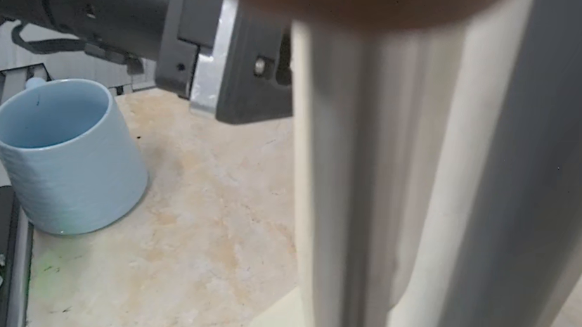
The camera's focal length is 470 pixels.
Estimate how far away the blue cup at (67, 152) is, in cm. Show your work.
True size ≈ 12.7 cm
Edge pixels: (34, 79), (101, 227)
Apparent size = sqrt((101 - 34)^2 + (227 - 79)^2) = 162 px
Distance = focal length * true size / apparent size = 470 * 12.7 / 162 = 36.8 cm
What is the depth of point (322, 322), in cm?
7.2
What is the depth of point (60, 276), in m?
0.368
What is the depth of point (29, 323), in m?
0.341
